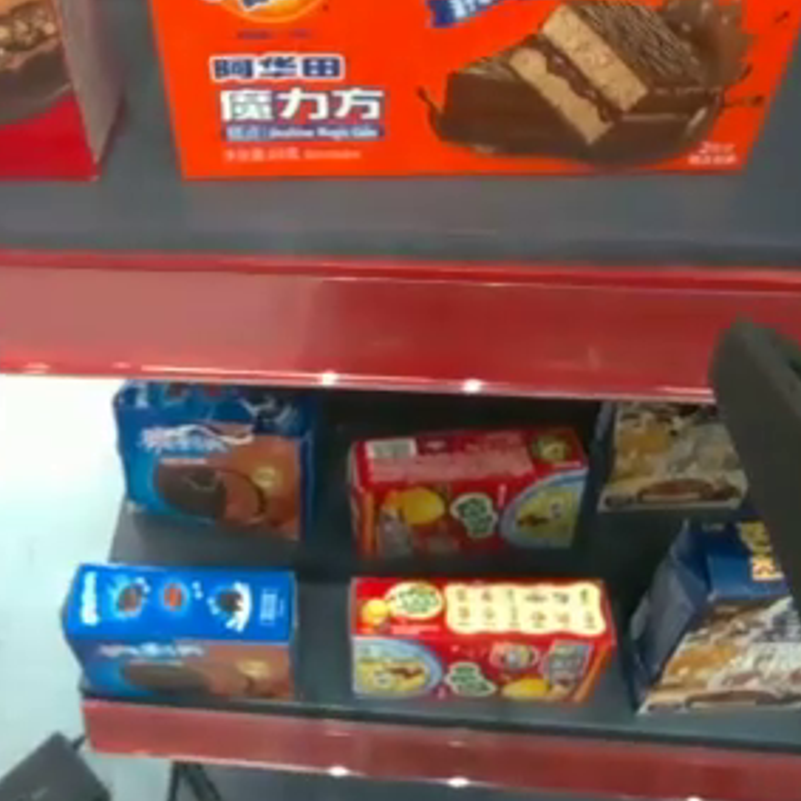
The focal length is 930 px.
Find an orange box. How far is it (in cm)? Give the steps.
Position in the image: (425, 21)
Edge pixels: (157, 26), (799, 26)
Span in the image = 799 - 157 = 642 px
Real span ≈ 15.5 cm
Depth = focal length × real span / span in the image = 930 × 15.5 / 642 = 22.5 cm
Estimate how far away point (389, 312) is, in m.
0.246
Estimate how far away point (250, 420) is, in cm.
54.4
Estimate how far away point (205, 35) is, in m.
0.239
